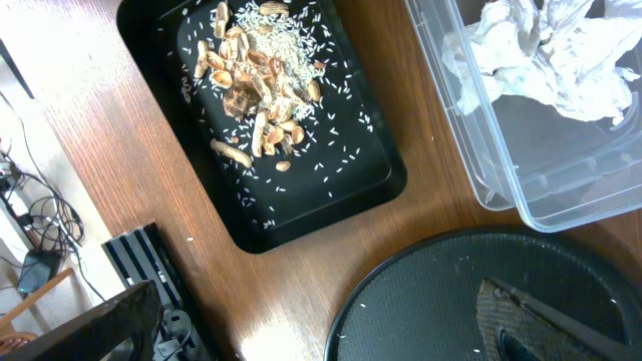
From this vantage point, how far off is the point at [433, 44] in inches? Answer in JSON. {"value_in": 12.2}
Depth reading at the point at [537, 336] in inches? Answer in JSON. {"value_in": 2.7}
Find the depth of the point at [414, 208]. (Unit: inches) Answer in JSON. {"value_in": 13.9}
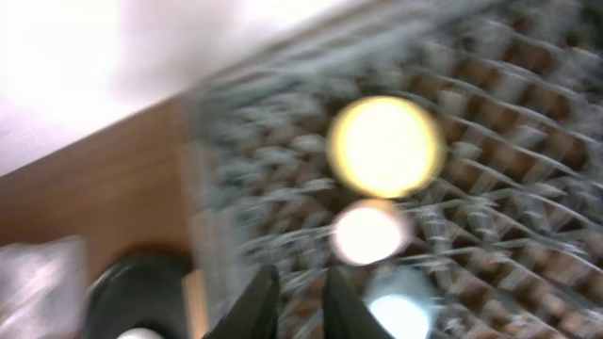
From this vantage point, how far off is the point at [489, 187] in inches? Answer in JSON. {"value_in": 13.5}
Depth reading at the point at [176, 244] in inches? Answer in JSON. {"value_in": 20.4}
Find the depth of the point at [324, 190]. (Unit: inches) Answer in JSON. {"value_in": 16.2}
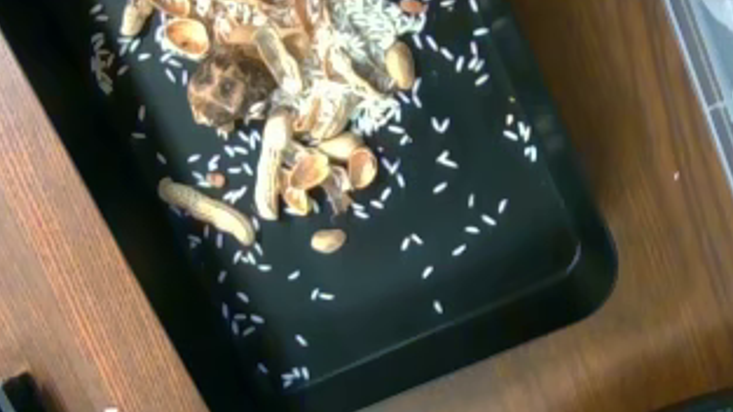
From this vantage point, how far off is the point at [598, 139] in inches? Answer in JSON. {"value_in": 13.1}
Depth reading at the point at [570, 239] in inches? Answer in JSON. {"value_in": 13.3}
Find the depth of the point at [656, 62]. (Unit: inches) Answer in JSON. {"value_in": 12.8}
